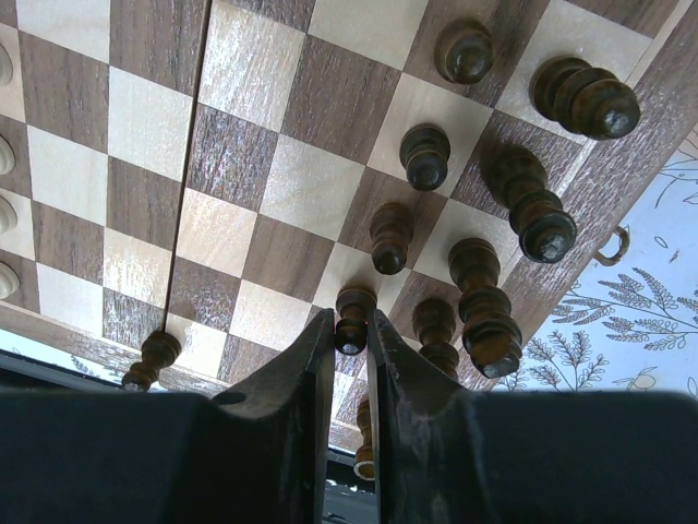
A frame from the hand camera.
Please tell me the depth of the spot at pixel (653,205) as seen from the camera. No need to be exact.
Approximately 159 millimetres.
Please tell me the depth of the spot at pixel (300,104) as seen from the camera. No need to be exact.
Approximately 133 millimetres.
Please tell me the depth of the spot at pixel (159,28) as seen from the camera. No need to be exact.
Approximately 126 millimetres.
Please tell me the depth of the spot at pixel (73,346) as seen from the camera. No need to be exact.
Approximately 204 millimetres.
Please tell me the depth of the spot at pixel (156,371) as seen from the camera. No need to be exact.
Approximately 181 millimetres.
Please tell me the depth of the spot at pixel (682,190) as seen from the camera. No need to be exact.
Approximately 155 millimetres.
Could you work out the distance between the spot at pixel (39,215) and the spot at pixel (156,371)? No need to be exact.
Approximately 78 millimetres.
